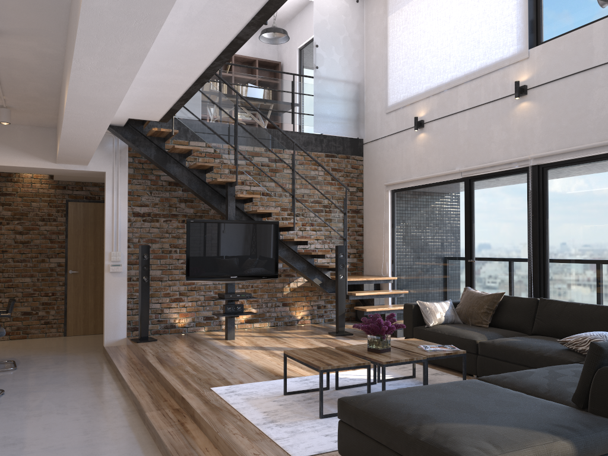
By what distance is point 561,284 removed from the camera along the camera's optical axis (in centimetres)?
538

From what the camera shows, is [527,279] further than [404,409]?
Yes

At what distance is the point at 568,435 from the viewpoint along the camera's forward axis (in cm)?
230

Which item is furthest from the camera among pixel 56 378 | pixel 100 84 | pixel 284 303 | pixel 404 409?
pixel 284 303

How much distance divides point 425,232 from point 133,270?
156 inches

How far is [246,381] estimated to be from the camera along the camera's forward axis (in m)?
4.60

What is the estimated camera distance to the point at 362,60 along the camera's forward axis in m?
8.54

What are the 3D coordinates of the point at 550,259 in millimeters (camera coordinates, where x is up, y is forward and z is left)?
(-241, 5496, -2575)

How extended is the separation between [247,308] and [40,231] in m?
3.43

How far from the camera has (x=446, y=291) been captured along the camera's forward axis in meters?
6.89

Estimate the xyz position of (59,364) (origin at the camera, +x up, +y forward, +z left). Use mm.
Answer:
(-1512, 6212, 2890)

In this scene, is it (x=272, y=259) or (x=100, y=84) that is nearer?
(x=100, y=84)

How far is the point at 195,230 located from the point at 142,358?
1.59 metres

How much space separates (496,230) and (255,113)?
152 inches

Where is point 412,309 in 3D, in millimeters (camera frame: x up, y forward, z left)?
(-764, 5470, -1126)

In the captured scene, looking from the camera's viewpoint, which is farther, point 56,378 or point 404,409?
point 56,378

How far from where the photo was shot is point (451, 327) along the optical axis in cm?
519

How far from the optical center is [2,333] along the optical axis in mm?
5866

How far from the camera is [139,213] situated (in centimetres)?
700

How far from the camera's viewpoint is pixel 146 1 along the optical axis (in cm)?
226

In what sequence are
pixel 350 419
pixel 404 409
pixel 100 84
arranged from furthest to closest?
1. pixel 100 84
2. pixel 350 419
3. pixel 404 409

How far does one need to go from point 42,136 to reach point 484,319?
558 cm

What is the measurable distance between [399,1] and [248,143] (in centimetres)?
328
